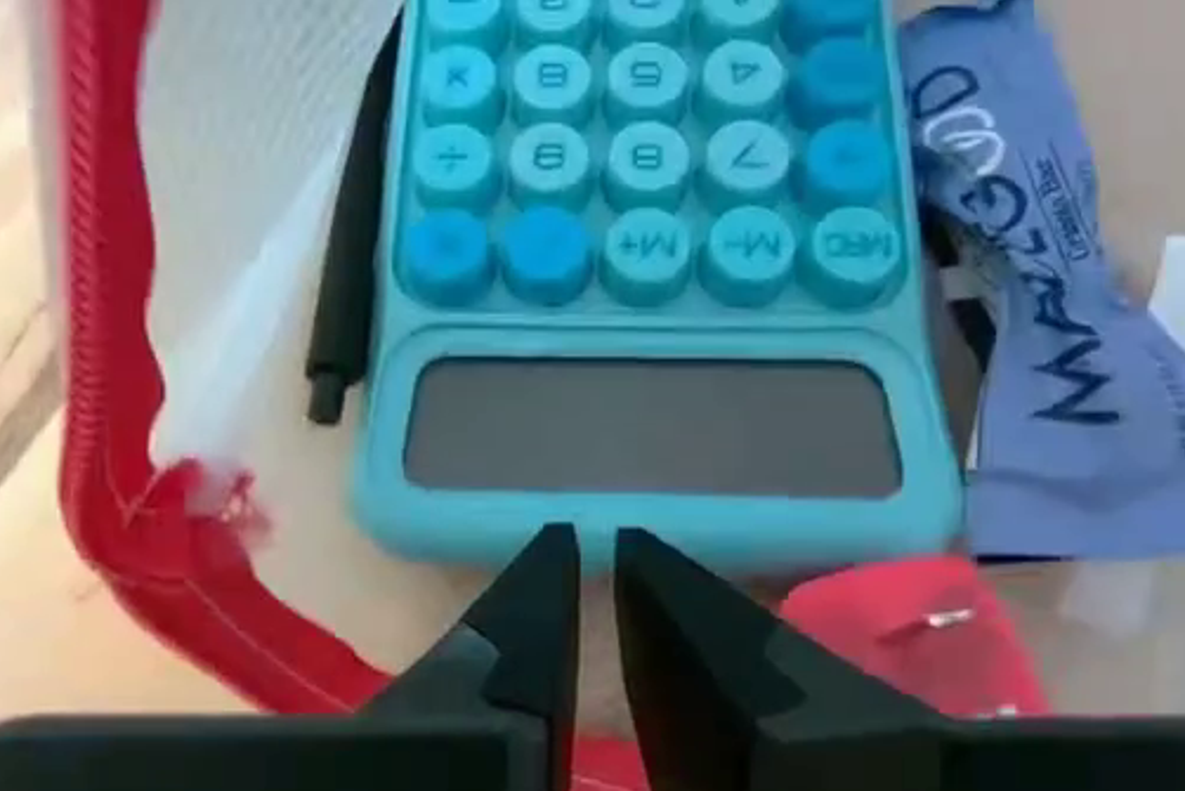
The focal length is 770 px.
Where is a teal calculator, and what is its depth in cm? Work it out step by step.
Location: (652, 357)
Edge pixels: (381, 284), (921, 284)
Size in pixels = 921 - 381 = 540 px
Actual size ≈ 10.5 cm
Distance from the camera = focal length · actual size / size in pixels = 770 · 10.5 / 540 = 15.0 cm
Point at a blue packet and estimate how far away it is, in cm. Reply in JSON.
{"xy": [1115, 478], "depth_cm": 12.5}
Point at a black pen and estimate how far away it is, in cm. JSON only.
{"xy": [348, 277], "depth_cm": 15.9}
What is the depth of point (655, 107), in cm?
15.6
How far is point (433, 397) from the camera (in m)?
0.146
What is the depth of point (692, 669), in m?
0.069
